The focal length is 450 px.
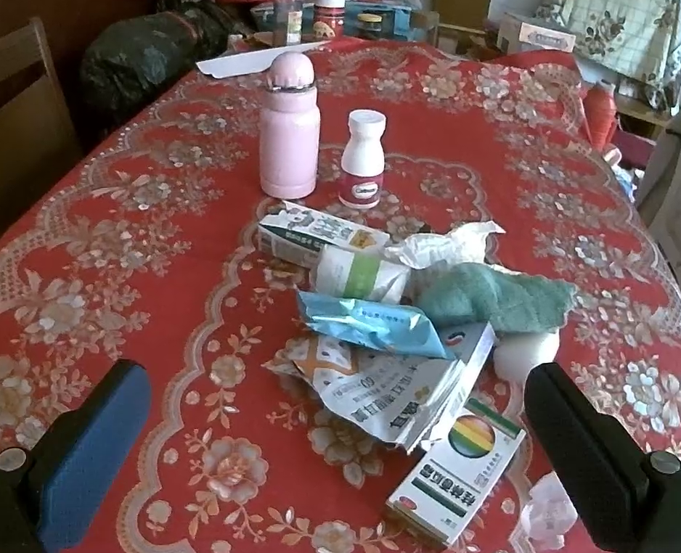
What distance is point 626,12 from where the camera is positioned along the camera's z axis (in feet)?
6.663

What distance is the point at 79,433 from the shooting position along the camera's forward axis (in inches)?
3.05

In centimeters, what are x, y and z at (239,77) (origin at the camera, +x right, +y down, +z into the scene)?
(-20.6, -40.4, 83.5)

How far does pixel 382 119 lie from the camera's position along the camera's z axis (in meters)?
0.455

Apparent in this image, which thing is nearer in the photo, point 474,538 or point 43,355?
point 474,538

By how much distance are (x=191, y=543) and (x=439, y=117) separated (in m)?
0.734

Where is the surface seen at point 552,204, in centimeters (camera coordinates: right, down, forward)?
(29.7, -9.7, 57.1)

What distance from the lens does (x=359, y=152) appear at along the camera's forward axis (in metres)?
0.472

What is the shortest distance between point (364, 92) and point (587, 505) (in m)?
0.843

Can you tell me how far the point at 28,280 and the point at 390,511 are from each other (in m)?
0.401

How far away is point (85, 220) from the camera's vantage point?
0.462 meters

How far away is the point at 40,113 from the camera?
2.542 ft

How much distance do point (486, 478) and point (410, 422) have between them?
0.066m

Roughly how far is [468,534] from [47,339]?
0.372m

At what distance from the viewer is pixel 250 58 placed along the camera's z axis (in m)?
0.878

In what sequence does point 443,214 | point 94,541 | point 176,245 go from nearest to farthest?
point 94,541, point 176,245, point 443,214

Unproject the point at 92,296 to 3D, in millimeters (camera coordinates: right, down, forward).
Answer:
(-235, 22, 380)

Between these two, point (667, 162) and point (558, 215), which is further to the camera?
point (667, 162)

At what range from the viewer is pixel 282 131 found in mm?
458

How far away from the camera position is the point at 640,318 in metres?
0.415

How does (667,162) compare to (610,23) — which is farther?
(610,23)

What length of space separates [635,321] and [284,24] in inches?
34.91

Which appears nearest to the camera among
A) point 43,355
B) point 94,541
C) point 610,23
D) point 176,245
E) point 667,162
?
point 94,541
